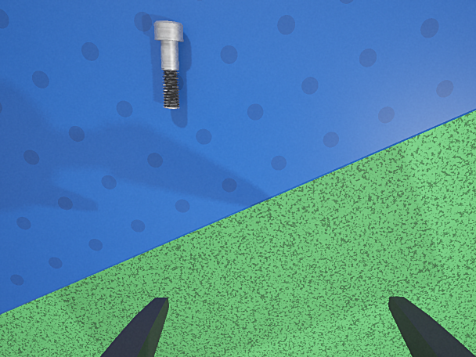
lateral gap from the fingertips to the bolt @ (169, 59) = Left 0.06m
the bolt @ (169, 59) z-depth = 0.18m
Euclidean distance to pixel (108, 87) from fingertips = 0.16m
pixel (217, 53) side relative to gripper (left/right) = Left
side shift to align with pixel (286, 172) = Right 0.01m
pixel (217, 53) forward separation from the gripper tips along the tool axis = 0.07m
